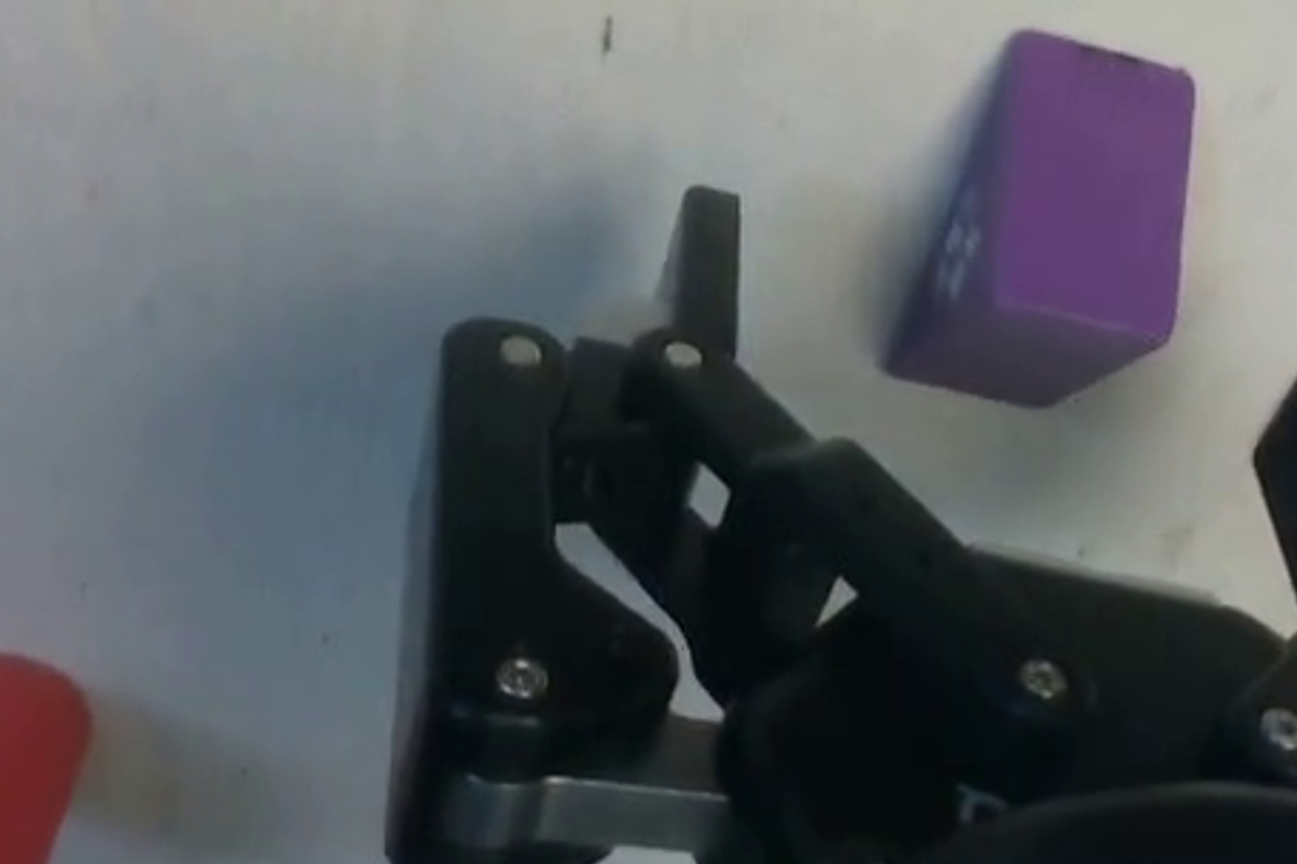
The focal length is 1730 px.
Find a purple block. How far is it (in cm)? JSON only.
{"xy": [1050, 280], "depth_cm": 24.2}
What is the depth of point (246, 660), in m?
0.300
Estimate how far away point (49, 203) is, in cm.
24.9
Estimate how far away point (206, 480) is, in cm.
27.8
